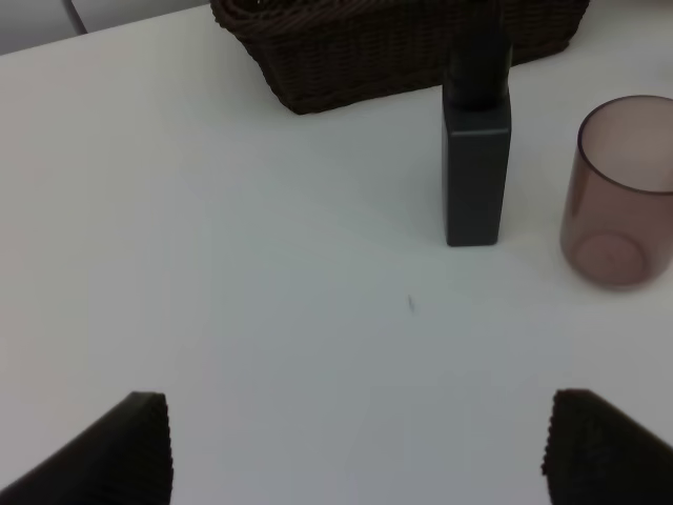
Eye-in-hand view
| point (337, 291) depth estimate | 42cm. |
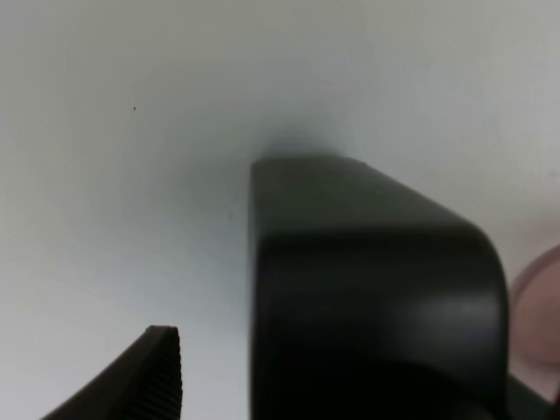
| point (460, 172) depth estimate | 17cm. |
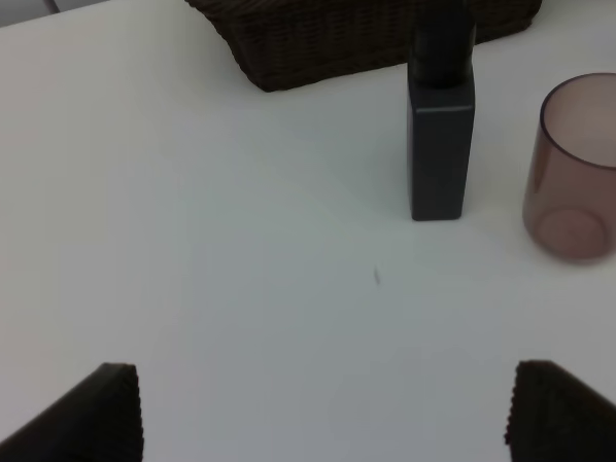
| point (441, 306) depth estimate | 39cm. |
